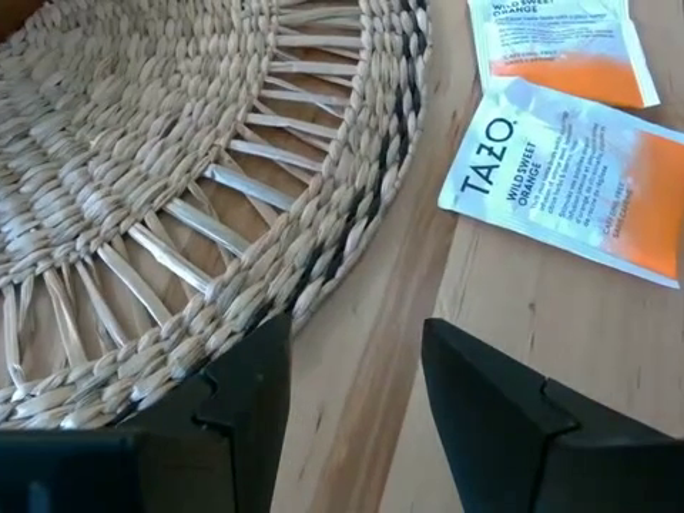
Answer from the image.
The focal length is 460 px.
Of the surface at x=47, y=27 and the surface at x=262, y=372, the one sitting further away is the surface at x=47, y=27.
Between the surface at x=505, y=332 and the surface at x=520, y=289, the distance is 1.6cm.
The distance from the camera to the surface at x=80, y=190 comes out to 16.1cm.
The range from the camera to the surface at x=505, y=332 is 14.8cm.
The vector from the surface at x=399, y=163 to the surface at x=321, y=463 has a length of 10.4cm.
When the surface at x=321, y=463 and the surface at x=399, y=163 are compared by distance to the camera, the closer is the surface at x=321, y=463.
